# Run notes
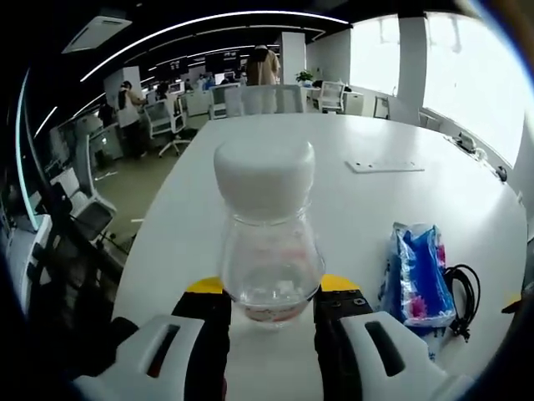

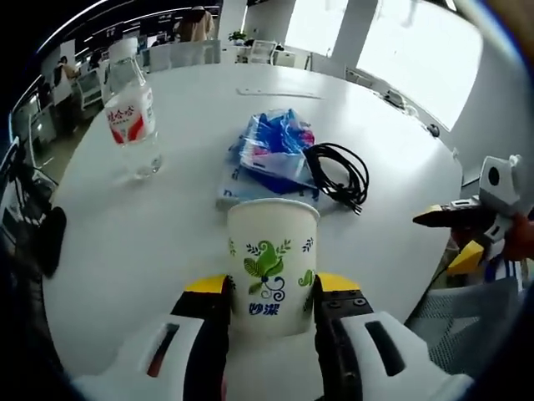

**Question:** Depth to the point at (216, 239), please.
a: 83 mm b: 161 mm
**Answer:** b

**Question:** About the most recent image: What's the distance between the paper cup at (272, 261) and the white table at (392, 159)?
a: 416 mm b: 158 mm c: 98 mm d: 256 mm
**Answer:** a

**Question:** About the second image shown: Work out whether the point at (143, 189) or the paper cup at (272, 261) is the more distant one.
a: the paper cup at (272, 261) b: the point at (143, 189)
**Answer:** b

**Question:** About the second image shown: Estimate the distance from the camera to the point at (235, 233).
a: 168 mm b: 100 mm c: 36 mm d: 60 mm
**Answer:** b

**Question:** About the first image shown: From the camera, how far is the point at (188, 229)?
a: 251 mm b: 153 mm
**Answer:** a

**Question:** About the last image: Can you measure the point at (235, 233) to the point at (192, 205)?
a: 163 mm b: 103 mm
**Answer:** b

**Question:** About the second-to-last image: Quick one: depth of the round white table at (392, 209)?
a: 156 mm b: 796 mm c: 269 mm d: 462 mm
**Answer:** c

